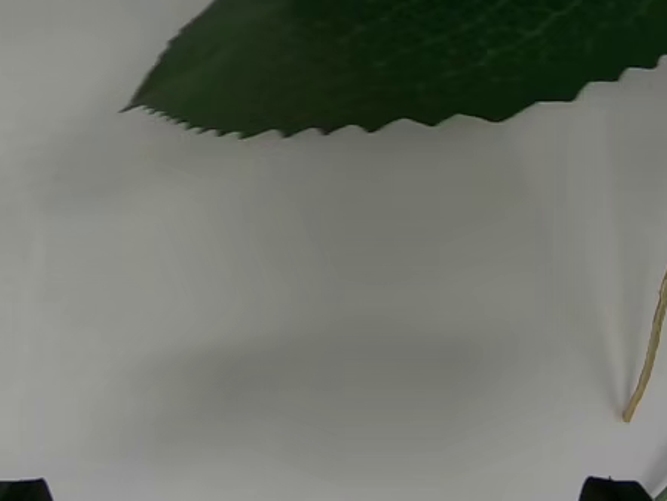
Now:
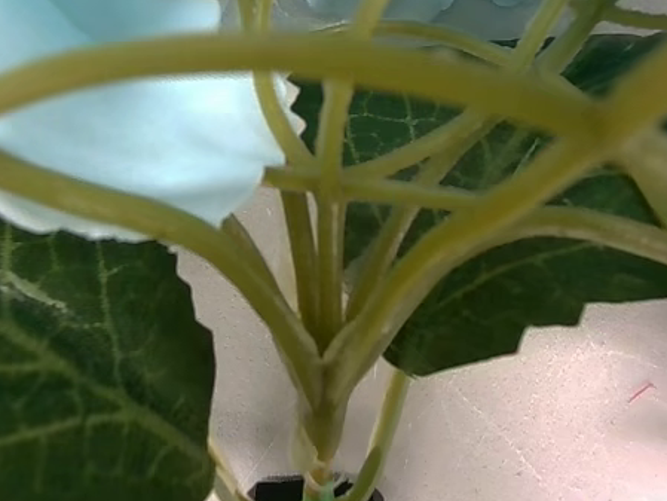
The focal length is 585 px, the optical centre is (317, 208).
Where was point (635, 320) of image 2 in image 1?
out of view
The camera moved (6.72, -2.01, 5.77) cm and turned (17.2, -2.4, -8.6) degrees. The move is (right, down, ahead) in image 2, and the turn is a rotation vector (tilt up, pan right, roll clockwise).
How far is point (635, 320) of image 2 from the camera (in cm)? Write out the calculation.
In image 1: out of view, so can't triangulate
Estimated depth ≈ 10.6 cm
